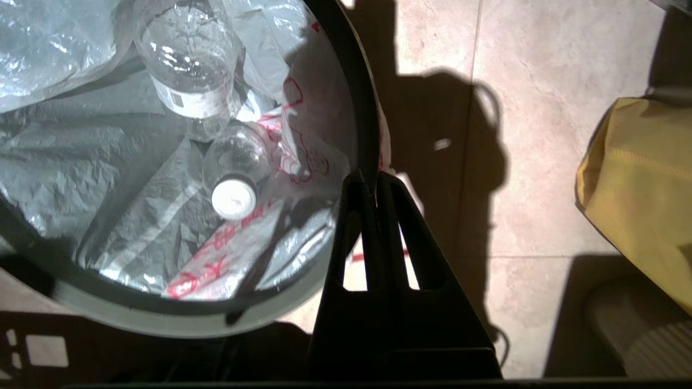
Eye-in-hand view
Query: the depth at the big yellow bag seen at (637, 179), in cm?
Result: 39.5 cm.
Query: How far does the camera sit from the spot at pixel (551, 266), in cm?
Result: 53.2 cm.
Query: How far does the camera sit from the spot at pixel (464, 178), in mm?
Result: 492 mm.
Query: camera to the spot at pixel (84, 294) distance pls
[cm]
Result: 21.8 cm.
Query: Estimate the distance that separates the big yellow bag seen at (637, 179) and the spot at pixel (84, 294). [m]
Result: 0.536 m.
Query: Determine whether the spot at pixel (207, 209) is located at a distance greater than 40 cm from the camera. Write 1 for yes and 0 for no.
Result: 0
